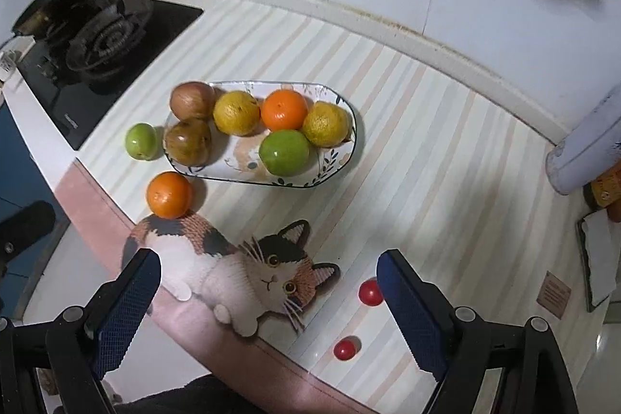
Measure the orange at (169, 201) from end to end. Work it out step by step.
Physical size: about 6.2 cm
Edges: (169, 171), (169, 219)
Size in the image = 219 - 171 = 48 px
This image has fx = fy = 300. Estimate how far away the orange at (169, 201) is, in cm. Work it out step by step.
Distance = focal length * physical size / size in the image = 300 * 6.2 / 48 = 38.8 cm
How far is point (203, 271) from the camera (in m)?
0.363
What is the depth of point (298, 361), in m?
0.298
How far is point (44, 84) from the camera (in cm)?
62.2
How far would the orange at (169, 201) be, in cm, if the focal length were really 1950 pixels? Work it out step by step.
Distance = focal length * physical size / size in the image = 1950 * 6.2 / 48 = 251.9 cm
